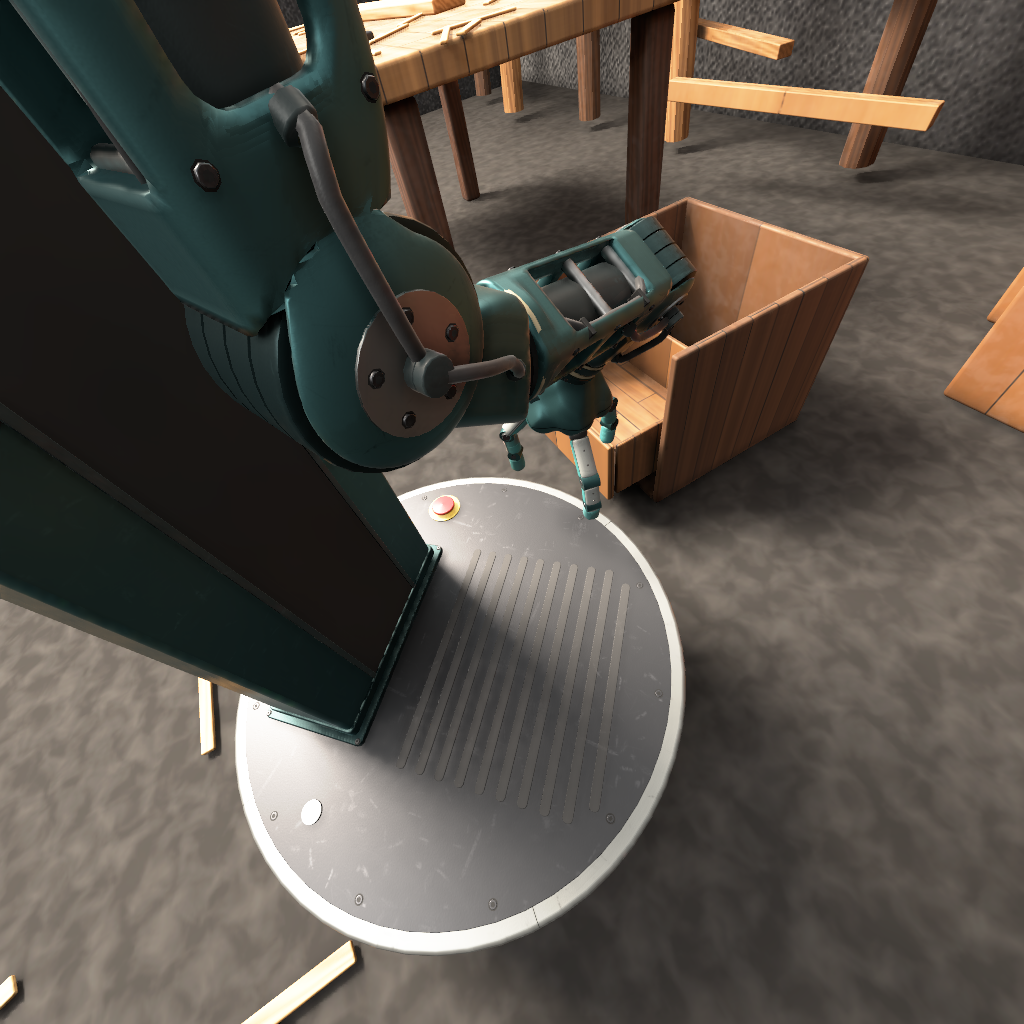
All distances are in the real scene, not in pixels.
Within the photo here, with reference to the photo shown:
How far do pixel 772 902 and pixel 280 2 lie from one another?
4.257 metres

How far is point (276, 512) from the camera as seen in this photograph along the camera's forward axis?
1.121 ft

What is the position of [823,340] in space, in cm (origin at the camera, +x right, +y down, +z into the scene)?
(55.2, -30.4, 78.6)

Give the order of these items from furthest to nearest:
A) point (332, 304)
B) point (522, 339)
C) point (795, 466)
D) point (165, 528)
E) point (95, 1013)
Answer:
point (795, 466)
point (95, 1013)
point (165, 528)
point (522, 339)
point (332, 304)

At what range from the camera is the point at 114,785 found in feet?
2.447

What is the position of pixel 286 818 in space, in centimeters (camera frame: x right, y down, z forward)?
(-22.9, 31.1, 45.0)

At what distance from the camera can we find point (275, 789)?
46.8 cm

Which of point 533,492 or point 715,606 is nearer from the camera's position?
point 533,492

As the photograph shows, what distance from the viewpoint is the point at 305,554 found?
1.236ft

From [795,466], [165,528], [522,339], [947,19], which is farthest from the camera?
[947,19]

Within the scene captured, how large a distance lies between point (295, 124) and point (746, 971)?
0.796 meters

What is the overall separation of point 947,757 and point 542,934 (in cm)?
57.2

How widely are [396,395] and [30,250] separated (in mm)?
190

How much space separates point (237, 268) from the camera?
0.113m

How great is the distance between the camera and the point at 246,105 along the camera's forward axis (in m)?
0.101

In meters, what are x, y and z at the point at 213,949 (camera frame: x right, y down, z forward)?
(-0.401, 0.587, 0.595)

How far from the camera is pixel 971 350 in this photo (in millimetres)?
991

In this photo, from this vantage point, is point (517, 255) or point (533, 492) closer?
point (533, 492)

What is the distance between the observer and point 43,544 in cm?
21.2

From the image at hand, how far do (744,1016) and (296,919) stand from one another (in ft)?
1.826

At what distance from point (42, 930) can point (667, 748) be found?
0.935m

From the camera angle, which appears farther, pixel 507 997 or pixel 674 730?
pixel 507 997

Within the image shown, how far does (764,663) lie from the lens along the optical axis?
0.687 meters
